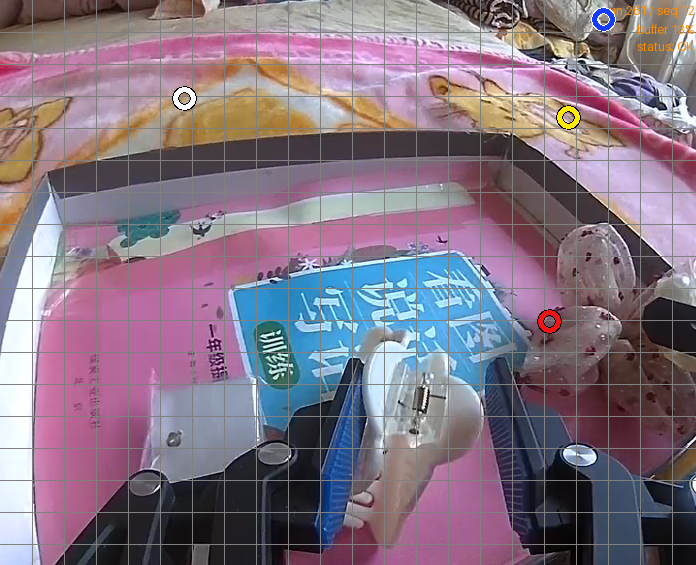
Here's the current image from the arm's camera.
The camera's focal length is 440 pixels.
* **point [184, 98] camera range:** 35.9 centimeters.
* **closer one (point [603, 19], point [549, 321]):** Point [549, 321].
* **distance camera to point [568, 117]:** 45.0 centimeters.
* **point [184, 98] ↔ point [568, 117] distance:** 42.8 centimeters.
